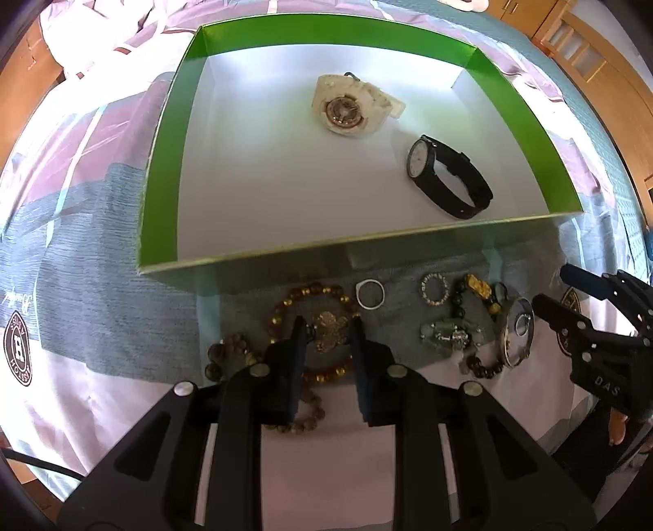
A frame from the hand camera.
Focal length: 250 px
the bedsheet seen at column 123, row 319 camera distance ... 121 millimeters
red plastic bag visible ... N
